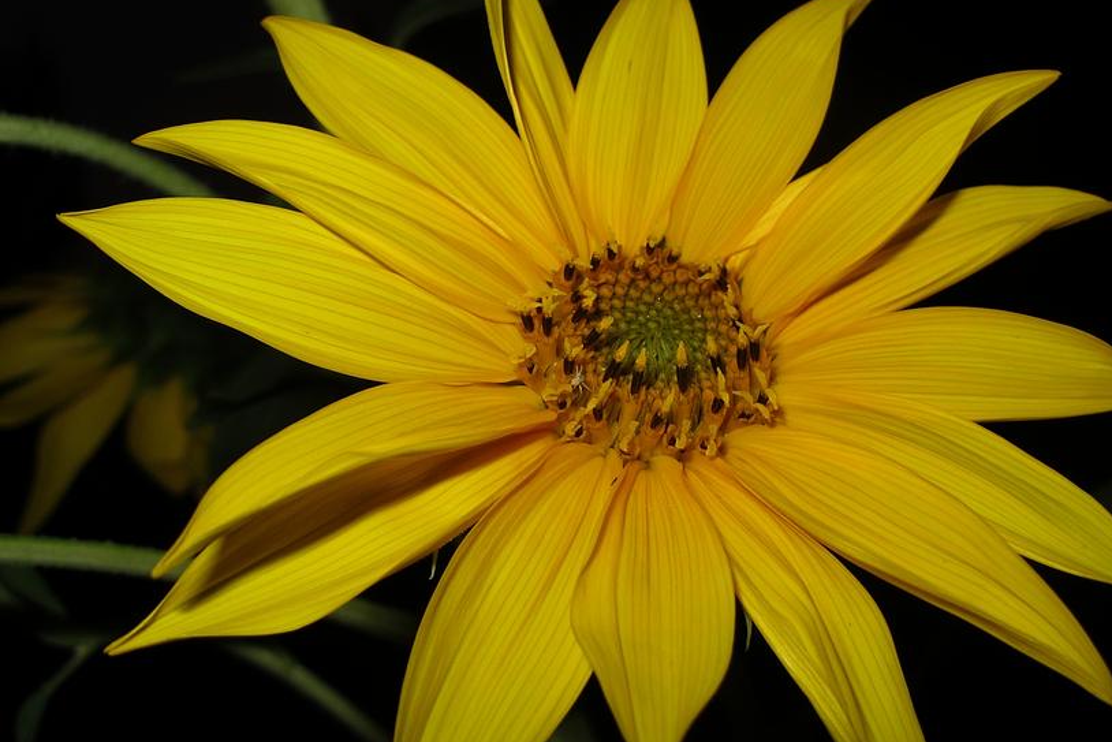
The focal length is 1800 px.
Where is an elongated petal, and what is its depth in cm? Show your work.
Pixel: (299, 290)
Endpoints: (62, 216), (508, 368)
Apparent size = √((508 − 62)² + (368 − 216)²) = 471 px
True size ≈ 3.4 cm
Distance = focal length × true size ÷ apparent size = 1800 × 3.4 ÷ 471 = 13.0 cm
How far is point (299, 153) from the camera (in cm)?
12.9
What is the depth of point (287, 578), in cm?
12.2
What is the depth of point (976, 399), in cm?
13.1
